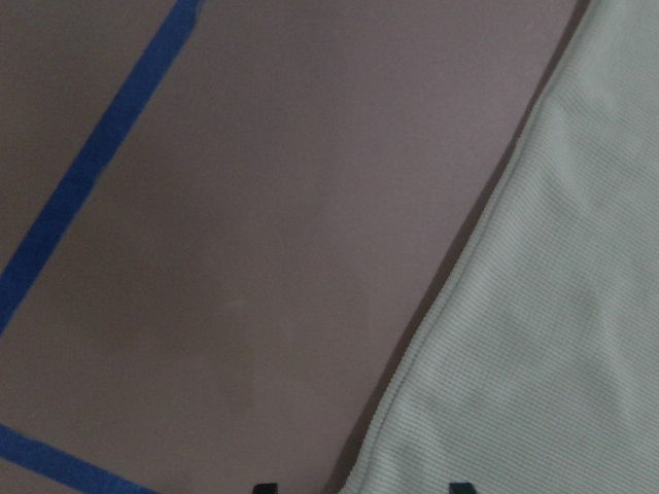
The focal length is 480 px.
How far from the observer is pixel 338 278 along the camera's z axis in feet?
0.62

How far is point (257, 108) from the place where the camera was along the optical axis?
0.591 ft

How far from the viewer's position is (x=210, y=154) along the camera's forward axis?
0.579 ft

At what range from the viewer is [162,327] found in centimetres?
17.3

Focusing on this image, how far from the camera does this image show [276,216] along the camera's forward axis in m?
0.18

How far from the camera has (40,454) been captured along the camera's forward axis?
0.16 metres

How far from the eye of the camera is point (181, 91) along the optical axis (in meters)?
0.17

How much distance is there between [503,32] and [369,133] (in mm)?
75

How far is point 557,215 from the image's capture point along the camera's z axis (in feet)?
0.68

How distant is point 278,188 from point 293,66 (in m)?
0.05

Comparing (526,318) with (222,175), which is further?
(526,318)

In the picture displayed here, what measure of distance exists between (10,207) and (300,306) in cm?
10.6

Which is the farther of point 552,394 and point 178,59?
point 552,394

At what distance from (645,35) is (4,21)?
0.863 ft

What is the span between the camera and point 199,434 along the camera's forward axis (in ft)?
0.58

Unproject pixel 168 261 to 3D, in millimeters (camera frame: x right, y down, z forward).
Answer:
(-59, 4, 174)

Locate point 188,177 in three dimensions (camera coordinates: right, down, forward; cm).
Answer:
(-5.2, -2.6, 17.5)

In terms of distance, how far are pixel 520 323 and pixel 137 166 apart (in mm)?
166

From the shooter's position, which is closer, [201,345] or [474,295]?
[201,345]

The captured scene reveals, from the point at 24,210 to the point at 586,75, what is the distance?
233 millimetres

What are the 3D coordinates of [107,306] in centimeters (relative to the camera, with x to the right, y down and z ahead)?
(-7.9, 2.0, 16.9)
